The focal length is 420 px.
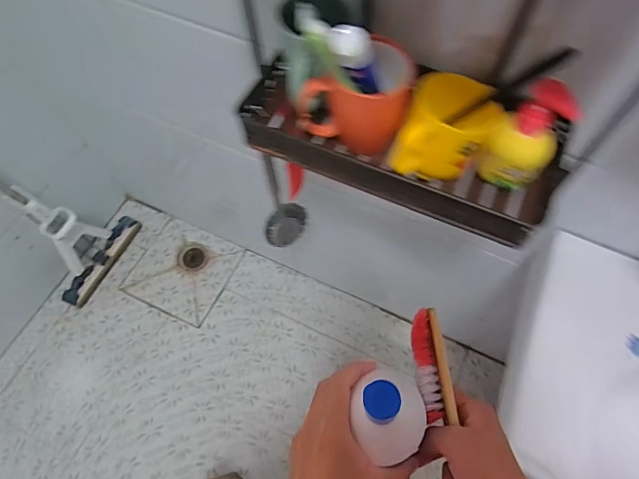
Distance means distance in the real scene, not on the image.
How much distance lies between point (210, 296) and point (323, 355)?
429 millimetres

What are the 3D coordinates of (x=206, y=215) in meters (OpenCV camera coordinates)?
(-0.402, -0.084, 1.543)

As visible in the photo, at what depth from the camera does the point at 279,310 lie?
4.586 feet

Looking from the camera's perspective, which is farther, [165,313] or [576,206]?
[165,313]

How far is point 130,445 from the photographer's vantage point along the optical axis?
1.25 meters

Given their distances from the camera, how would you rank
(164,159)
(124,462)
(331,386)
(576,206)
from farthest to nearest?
(164,159), (124,462), (576,206), (331,386)

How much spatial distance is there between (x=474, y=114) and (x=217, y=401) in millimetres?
1149

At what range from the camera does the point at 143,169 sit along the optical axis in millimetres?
1484

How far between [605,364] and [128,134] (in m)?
1.43

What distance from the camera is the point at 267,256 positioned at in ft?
4.85

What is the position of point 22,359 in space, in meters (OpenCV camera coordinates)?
(-0.908, 0.369, 1.364)

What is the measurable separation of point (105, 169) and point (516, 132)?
4.488 ft

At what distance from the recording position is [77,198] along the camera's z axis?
54.99 inches

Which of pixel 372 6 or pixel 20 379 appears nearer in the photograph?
pixel 372 6

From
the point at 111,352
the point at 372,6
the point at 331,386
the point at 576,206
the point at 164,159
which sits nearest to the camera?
the point at 331,386

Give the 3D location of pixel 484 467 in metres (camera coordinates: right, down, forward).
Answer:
(0.124, 0.171, 0.305)

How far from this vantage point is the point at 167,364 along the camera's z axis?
1.34 metres

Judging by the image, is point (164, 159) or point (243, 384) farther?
point (164, 159)

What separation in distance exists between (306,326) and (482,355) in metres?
0.56

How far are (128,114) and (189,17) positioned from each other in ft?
1.19

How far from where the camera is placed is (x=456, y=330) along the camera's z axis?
126.3cm

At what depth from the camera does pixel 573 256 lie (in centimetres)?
61.1

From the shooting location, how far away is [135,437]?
1.25 meters
